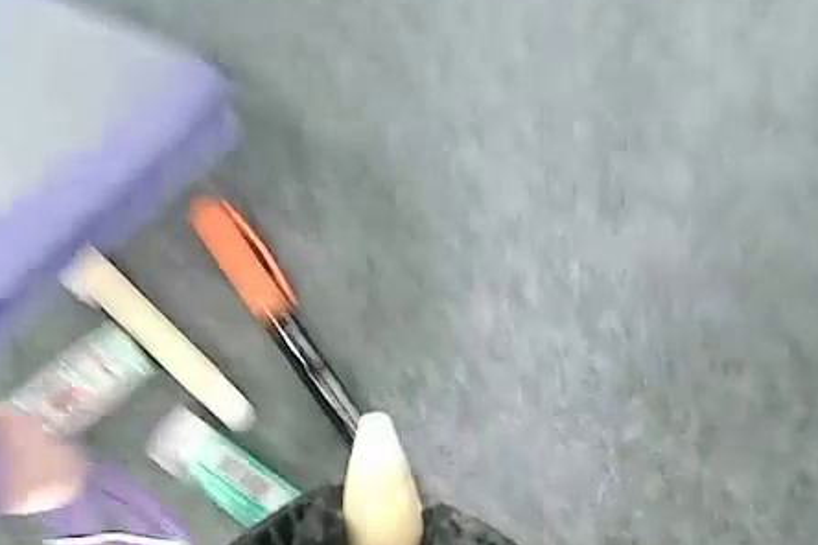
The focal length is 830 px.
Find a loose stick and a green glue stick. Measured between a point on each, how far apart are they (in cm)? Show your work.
Loose stick: pixel (159, 339), depth ~ 28.2 cm
Green glue stick: pixel (227, 472), depth ~ 28.5 cm
Difference across the image ~ 5.0 cm
Depth difference = 28.5 - 28.2 = 0.3 cm
Distance = sqrt(difference across the image**2 + depth difference**2) = sqrt(5.0**2 + 0.3**2) = 5.0 cm
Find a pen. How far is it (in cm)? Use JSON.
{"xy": [280, 323], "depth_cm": 28.8}
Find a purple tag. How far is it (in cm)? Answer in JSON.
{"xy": [115, 542], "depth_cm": 28.0}
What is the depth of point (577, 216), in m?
0.304
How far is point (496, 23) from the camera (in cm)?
30.5
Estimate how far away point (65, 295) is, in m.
0.285
